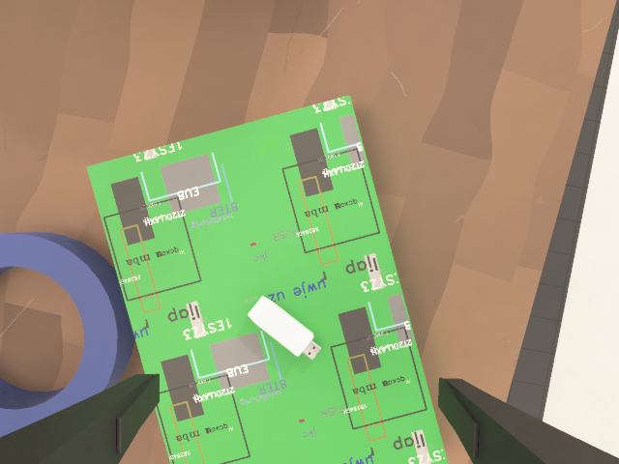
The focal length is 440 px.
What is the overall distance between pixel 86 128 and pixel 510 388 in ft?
0.94

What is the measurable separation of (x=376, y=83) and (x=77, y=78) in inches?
6.74

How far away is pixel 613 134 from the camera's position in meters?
0.91

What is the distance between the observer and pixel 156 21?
25.3 centimetres

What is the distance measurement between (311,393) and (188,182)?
12.6 centimetres

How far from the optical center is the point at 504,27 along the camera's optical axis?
25.3cm

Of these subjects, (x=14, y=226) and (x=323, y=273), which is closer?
(x=323, y=273)

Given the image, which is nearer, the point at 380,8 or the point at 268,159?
the point at 268,159

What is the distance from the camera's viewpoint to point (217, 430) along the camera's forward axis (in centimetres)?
22.9

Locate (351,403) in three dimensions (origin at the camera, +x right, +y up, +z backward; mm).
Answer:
(22, -88, -229)

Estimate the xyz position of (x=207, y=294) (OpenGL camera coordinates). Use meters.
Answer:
(-0.052, -0.032, -0.228)

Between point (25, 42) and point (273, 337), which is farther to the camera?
point (25, 42)

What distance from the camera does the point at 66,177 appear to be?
0.26m

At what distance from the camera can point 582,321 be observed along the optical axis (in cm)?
92.3

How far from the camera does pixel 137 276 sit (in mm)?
227

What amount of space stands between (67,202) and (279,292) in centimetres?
13.6

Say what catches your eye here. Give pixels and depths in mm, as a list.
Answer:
- plug [283,328]: 221 mm
- book [286,248]: 227 mm

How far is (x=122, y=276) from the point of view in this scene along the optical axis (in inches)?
8.95
